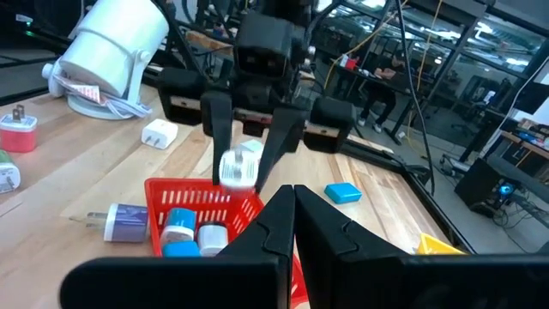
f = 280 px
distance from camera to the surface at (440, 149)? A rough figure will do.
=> 4.1 meters
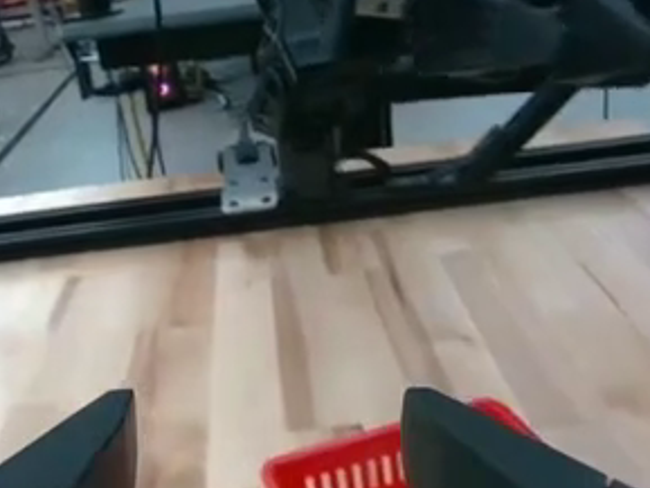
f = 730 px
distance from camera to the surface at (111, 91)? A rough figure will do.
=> 1.1 meters
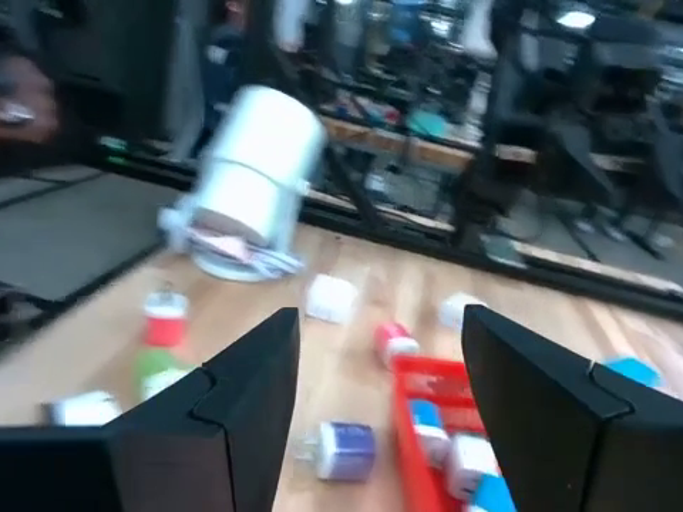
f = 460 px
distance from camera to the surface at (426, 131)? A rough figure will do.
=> 1.7 meters
